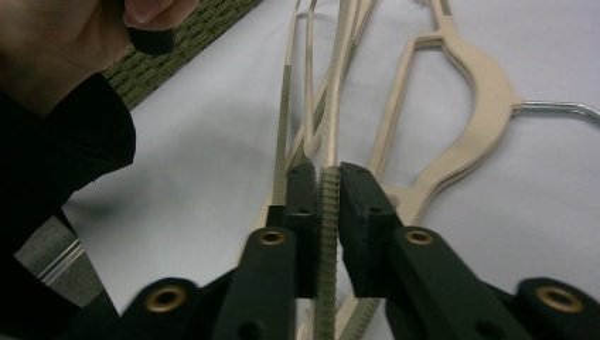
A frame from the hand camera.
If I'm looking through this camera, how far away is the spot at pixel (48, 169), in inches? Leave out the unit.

7.3

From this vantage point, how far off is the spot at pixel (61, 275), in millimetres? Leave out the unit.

1082

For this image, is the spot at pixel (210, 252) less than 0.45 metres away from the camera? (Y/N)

Y

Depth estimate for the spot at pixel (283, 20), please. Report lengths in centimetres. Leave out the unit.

36.4

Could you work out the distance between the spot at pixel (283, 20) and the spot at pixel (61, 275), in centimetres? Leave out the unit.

122.5

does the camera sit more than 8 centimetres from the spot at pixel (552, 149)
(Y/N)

Y

